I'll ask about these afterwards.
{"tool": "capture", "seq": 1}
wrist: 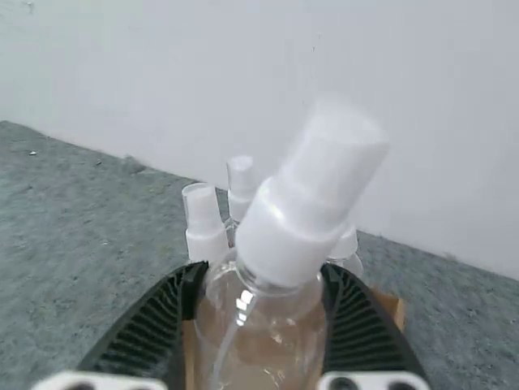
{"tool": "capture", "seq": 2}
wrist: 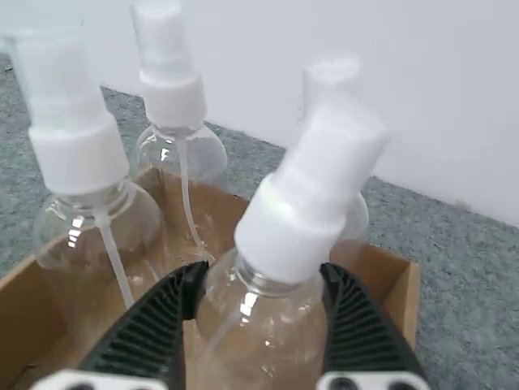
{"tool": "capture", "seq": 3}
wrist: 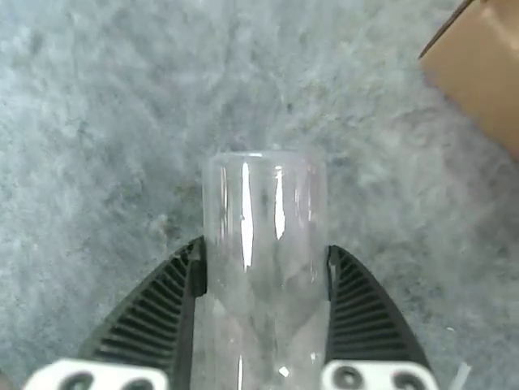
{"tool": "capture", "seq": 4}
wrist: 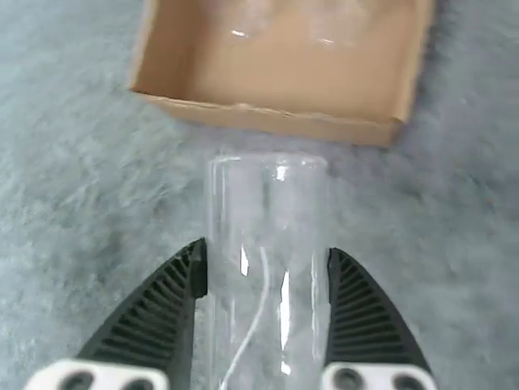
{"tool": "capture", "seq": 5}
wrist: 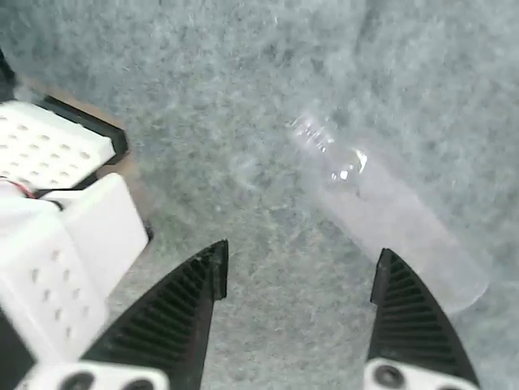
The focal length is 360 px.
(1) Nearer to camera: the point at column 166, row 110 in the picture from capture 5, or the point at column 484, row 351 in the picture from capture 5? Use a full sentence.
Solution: In the depth comparison of the point at column 166, row 110 in the picture from capture 5 and the point at column 484, row 351 in the picture from capture 5, the closer one is the point at column 166, row 110 in the picture from capture 5.
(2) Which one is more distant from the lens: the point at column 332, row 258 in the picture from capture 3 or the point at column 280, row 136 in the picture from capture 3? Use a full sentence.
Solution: Of the point at column 332, row 258 in the picture from capture 3 and the point at column 280, row 136 in the picture from capture 3, the one sitting further away is the point at column 280, row 136 in the picture from capture 3.
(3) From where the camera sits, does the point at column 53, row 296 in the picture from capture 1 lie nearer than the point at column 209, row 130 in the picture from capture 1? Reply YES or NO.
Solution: YES.
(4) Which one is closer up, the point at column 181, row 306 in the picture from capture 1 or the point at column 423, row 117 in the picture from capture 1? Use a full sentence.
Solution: Between the point at column 181, row 306 in the picture from capture 1 and the point at column 423, row 117 in the picture from capture 1, the one that comes first in depth is the point at column 181, row 306 in the picture from capture 1.
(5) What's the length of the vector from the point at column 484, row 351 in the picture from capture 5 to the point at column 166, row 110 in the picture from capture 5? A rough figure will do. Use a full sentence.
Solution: The distance separating the point at column 484, row 351 in the picture from capture 5 and the point at column 166, row 110 in the picture from capture 5 is roughly 230 mm.
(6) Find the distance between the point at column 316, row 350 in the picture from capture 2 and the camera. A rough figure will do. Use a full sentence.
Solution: The camera is separated from the point at column 316, row 350 in the picture from capture 2 by 109 mm.
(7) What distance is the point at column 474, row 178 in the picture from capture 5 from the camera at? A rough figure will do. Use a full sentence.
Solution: From the lens, the point at column 474, row 178 in the picture from capture 5 is about 175 mm away.
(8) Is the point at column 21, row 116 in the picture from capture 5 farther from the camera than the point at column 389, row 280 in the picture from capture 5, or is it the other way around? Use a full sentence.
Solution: Between the point at column 21, row 116 in the picture from capture 5 and the point at column 389, row 280 in the picture from capture 5, the greater distance from the camera belongs to the point at column 21, row 116 in the picture from capture 5.
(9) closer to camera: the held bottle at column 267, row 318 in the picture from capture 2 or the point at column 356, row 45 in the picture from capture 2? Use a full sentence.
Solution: The held bottle at column 267, row 318 in the picture from capture 2 and the point at column 356, row 45 in the picture from capture 2 differ in depth, and the closer of them is the held bottle at column 267, row 318 in the picture from capture 2.
